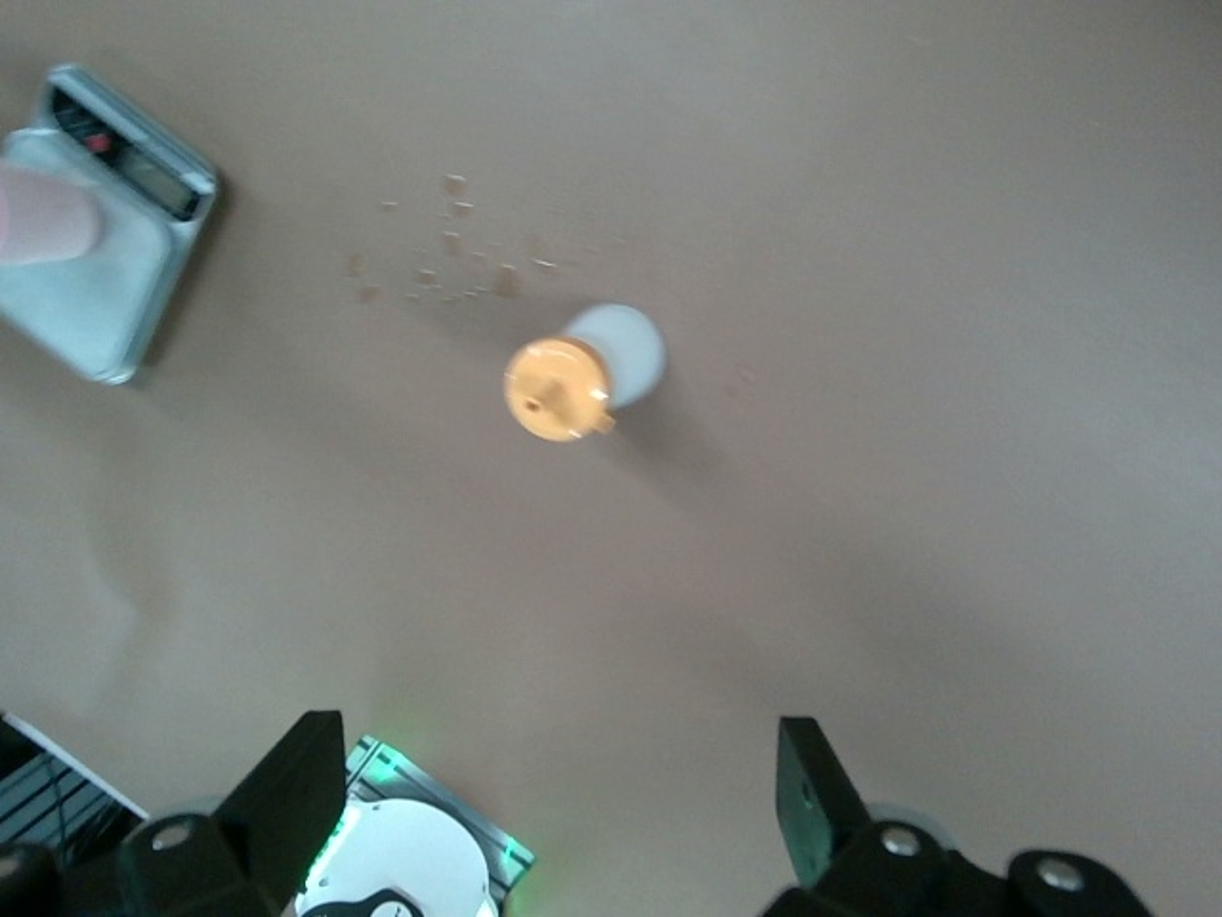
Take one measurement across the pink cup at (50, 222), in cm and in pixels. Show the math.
Physical size ~ 5.8 cm
Edges: (50, 176), (50, 260)
Apparent size = 260 - 176 = 84 px
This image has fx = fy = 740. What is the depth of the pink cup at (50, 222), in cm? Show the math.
Distance from the camera = focal length * physical size / apparent size = 740 * 5.8 / 84 = 51.1 cm
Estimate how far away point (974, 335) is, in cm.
48.7
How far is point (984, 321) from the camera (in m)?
0.484
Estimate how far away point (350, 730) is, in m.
0.679
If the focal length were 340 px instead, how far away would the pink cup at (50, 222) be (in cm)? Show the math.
Distance from the camera = focal length * physical size / apparent size = 340 * 5.8 / 84 = 23.5 cm
